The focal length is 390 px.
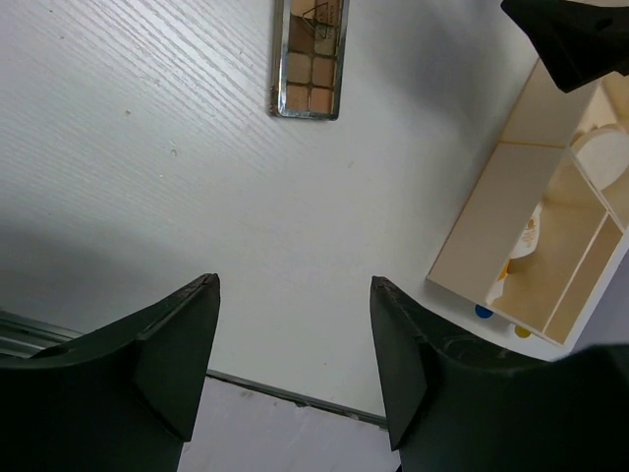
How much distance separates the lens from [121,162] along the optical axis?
233 millimetres

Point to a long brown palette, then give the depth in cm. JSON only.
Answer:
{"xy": [309, 58], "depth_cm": 27.0}

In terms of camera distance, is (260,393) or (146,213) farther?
(260,393)

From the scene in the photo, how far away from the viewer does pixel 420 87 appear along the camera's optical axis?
0.34 m

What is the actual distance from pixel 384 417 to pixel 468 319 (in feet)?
0.52

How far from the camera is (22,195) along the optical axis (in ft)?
0.70

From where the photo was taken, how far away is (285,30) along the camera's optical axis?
0.25 meters

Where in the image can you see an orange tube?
(524,246)

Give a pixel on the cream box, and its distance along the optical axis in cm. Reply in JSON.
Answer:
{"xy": [491, 222], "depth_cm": 38.2}

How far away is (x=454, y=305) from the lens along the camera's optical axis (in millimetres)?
460

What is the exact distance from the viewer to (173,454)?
10.2 centimetres

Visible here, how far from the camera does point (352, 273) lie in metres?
0.36

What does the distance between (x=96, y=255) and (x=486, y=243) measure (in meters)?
0.34

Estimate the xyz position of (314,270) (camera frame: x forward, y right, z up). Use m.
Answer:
(0.334, 0.006, -0.027)

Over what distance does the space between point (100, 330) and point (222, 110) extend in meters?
0.20

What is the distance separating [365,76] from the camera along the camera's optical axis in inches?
11.96

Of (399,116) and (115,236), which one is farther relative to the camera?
(399,116)

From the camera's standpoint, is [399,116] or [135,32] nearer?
[135,32]

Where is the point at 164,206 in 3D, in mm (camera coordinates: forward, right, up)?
(254, -94, 22)

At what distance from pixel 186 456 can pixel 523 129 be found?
1.448 ft
